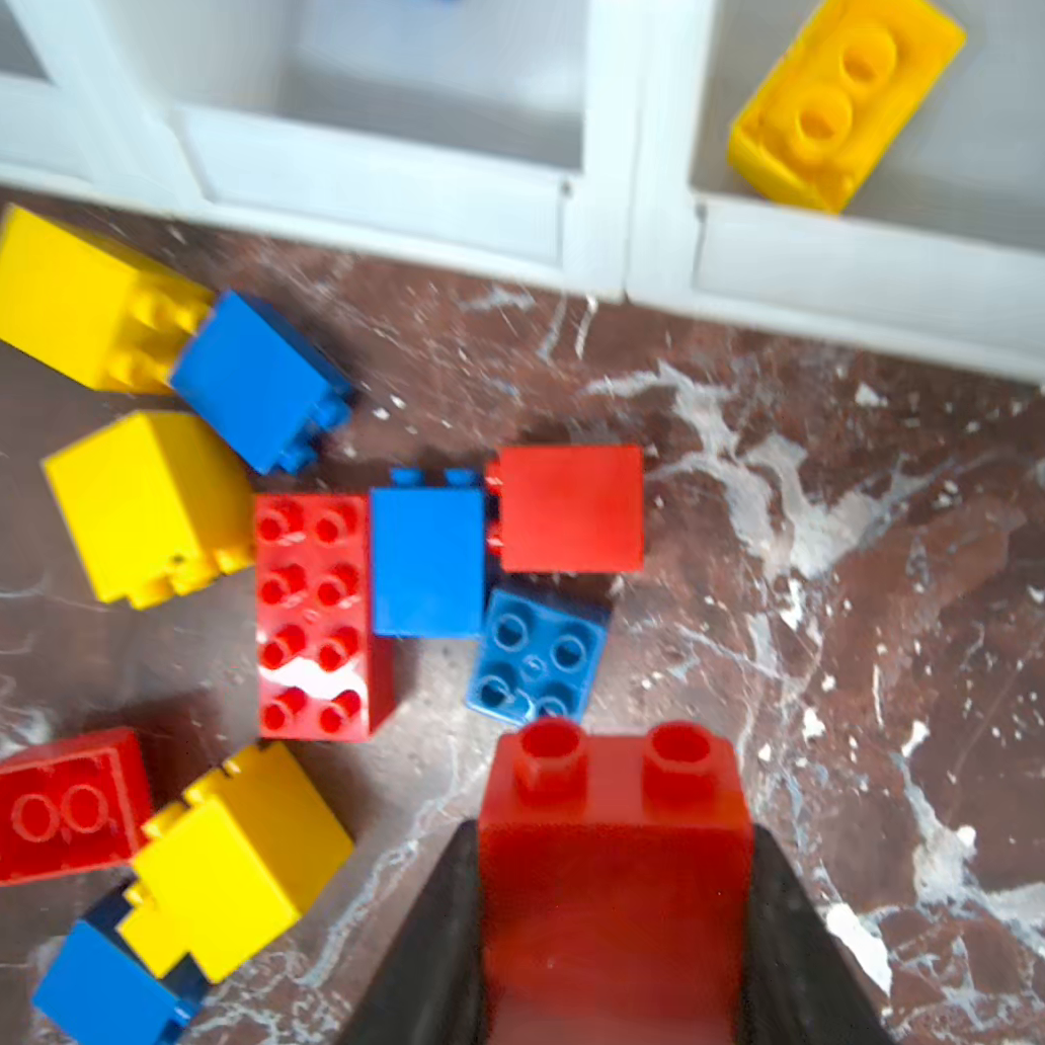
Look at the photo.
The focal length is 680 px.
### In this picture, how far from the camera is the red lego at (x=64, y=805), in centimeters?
The red lego at (x=64, y=805) sits about 19.6 centimeters away.

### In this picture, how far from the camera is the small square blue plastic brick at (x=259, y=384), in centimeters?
The small square blue plastic brick at (x=259, y=384) sits about 19.0 centimeters away.

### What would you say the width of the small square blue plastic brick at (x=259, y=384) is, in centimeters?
Somewhere near 4.3 centimeters.

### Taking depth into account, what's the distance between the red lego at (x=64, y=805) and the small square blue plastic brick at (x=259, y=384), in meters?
The distance is about 0.127 meters.

